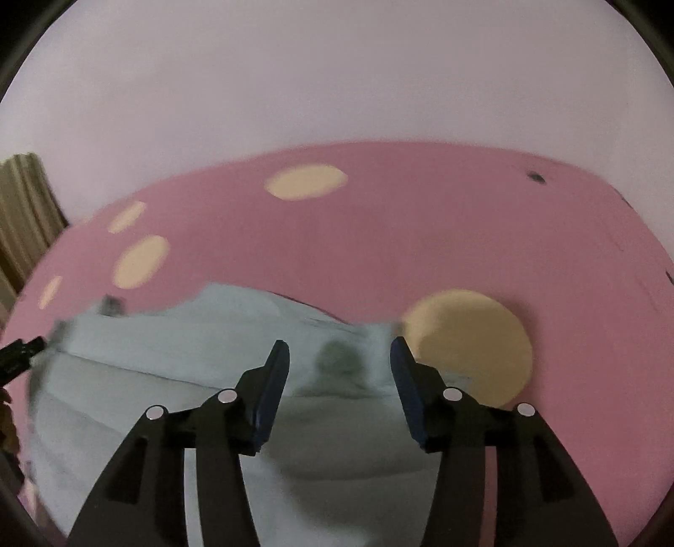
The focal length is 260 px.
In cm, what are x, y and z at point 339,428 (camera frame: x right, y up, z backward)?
(0.0, -8.7, -13.7)

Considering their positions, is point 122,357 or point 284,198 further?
point 284,198

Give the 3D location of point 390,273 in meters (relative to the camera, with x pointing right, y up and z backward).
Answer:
(0.043, 0.009, -0.215)

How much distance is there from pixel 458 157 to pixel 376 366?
0.374 m

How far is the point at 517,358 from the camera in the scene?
152mm

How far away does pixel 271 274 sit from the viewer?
22.7 centimetres

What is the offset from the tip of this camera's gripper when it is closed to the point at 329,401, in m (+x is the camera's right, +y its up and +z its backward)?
(-0.007, -0.037, -0.021)

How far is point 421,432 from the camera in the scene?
6.9 cm

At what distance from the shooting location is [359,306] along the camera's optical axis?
0.196 metres

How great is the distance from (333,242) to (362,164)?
178 millimetres

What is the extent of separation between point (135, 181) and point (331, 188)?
0.624 m

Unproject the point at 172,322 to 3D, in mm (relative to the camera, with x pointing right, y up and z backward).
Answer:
(-142, -33, -185)

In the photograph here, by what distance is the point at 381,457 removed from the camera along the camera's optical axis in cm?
12.3

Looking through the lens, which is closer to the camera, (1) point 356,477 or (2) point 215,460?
(2) point 215,460

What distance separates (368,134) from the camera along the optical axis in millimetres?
449

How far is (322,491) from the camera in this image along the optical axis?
0.367 ft

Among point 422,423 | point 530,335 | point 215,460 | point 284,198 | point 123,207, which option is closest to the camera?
point 215,460

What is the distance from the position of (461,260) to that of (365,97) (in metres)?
0.381

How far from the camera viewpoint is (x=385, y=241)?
24.0 cm

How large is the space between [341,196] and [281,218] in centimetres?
7.7

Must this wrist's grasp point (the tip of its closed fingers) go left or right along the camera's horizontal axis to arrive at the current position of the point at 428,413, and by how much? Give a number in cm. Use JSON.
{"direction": "right", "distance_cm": 2.7}

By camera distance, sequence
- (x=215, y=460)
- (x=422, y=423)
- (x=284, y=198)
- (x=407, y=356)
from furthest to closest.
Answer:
(x=284, y=198) → (x=407, y=356) → (x=422, y=423) → (x=215, y=460)

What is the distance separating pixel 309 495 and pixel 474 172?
1.380 feet

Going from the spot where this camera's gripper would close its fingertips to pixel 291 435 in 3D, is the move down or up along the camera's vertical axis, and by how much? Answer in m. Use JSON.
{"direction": "down", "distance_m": 0.056}

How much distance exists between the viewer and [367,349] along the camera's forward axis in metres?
0.163

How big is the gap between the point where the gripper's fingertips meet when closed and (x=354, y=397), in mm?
42

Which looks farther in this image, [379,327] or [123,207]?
[123,207]
